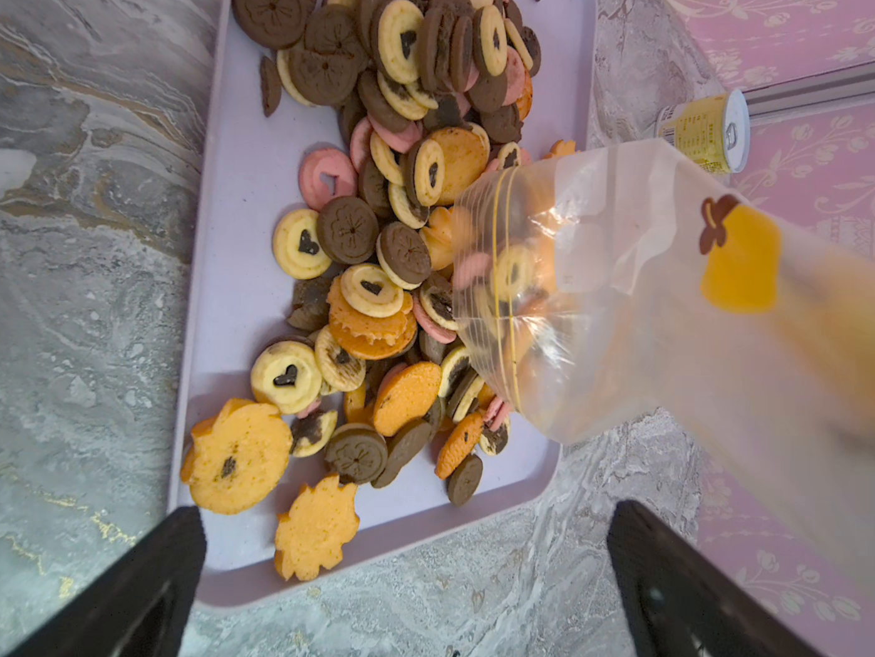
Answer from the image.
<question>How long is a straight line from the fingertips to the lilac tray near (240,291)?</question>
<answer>0.123 metres</answer>
